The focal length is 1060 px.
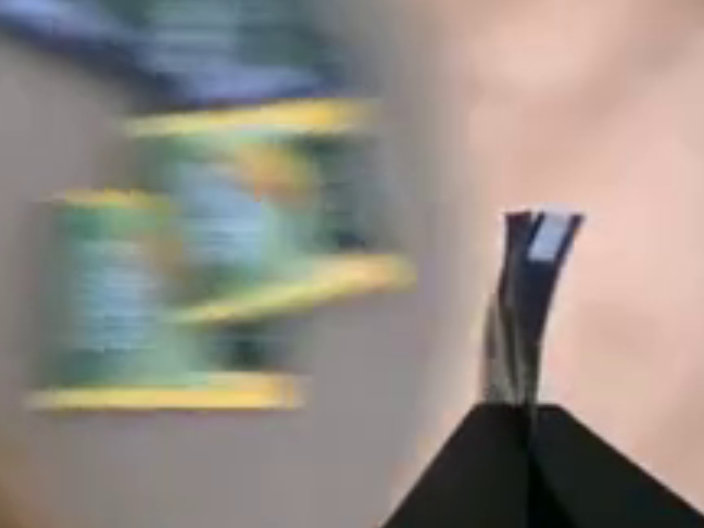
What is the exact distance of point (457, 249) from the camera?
1.279 feet

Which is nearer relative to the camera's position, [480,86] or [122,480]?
[122,480]

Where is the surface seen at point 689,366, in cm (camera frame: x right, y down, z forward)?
(14.4, 4.4, 44.1)

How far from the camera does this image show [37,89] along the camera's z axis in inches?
12.66

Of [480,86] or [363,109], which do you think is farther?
[480,86]

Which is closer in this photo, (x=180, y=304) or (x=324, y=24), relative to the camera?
(x=180, y=304)

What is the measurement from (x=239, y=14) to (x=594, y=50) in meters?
0.164

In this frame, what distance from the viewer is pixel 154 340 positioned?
0.323 m

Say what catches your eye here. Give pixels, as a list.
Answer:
- dark tea sachet (529,294)

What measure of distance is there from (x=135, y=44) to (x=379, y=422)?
5.79 inches

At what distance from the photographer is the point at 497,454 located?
90 millimetres

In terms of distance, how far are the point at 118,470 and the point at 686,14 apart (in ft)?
1.062

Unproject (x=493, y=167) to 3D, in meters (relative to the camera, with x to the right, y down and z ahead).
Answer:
(0.055, -0.037, 0.404)

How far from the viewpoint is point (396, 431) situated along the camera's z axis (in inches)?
14.37

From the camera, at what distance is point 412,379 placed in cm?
37.1

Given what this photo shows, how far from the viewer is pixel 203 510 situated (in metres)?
0.327

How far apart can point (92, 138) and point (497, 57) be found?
0.166 m

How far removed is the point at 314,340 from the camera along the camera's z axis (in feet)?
1.158
